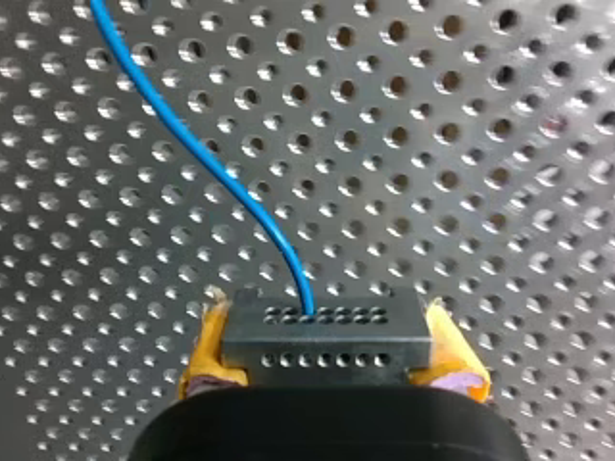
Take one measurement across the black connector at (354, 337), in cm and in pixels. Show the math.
Actual span ≈ 4.0 cm
Endpoints: (221, 337), (429, 337)
Span in the image = 429 − 221 = 208 px
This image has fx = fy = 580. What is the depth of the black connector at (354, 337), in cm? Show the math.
Depth = focal length × actual span ÷ span in the image = 580 × 4.0 ÷ 208 = 11.2 cm
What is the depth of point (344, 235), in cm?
25.9
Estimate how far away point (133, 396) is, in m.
0.317
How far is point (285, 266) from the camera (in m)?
0.270
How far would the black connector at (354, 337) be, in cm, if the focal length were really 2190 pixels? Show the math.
Depth = focal length × actual span ÷ span in the image = 2190 × 4.0 ÷ 208 = 42.1 cm
